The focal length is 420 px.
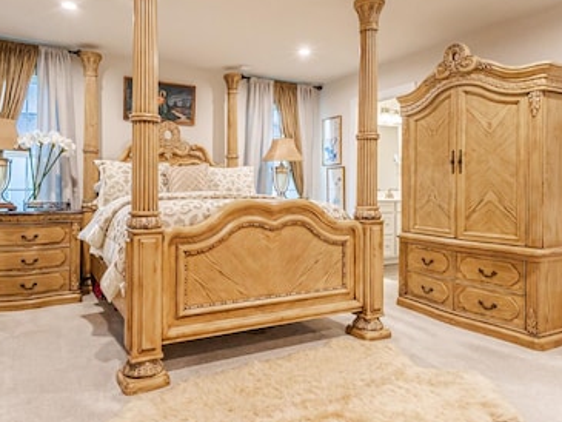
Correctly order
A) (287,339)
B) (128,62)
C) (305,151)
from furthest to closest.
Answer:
(305,151)
(128,62)
(287,339)

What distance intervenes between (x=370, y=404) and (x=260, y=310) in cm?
79

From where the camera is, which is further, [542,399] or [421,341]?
[421,341]

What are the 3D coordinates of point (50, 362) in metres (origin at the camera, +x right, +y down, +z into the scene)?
(-1.36, 0.88, 2.42)

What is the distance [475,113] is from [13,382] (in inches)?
136

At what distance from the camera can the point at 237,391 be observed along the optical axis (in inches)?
84.2

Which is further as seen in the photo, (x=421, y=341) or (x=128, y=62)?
(x=128, y=62)

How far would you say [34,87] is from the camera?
4.02m

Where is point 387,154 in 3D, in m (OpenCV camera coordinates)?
(1.52, -0.84, 6.24)

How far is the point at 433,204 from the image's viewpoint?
140 inches

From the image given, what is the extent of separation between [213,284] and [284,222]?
0.57 meters

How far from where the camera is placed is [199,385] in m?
2.18

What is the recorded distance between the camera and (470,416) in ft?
6.58

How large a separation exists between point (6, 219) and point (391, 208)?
14.3 feet

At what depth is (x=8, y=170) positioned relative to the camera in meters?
3.57

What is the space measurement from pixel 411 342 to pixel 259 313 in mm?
1110

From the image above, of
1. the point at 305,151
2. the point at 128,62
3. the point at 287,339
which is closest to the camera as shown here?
the point at 287,339

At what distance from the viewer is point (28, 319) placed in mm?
3133

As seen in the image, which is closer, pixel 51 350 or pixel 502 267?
pixel 51 350

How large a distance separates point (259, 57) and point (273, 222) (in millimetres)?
2747

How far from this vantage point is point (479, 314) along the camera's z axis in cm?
327

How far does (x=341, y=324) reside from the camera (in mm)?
3326

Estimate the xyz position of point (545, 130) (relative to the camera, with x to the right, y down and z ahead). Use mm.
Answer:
(1756, -552, 2949)
